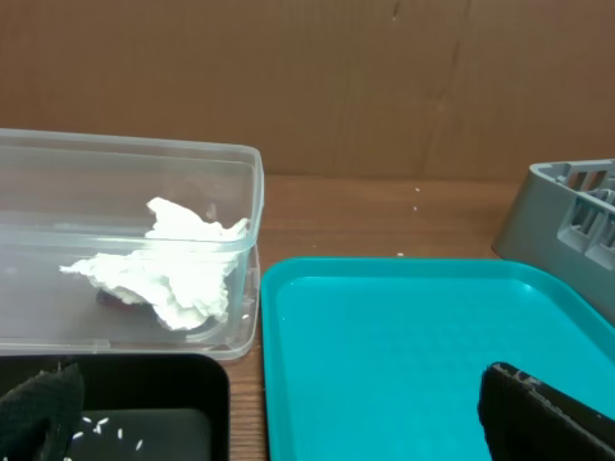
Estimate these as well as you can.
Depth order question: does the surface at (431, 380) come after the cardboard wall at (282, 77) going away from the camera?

no

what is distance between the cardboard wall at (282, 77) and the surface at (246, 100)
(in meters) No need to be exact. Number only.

0.06

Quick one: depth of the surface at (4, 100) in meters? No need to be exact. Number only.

0.51

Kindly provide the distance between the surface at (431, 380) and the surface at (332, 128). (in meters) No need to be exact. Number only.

0.39

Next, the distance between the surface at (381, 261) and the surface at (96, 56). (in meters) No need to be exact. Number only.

0.42

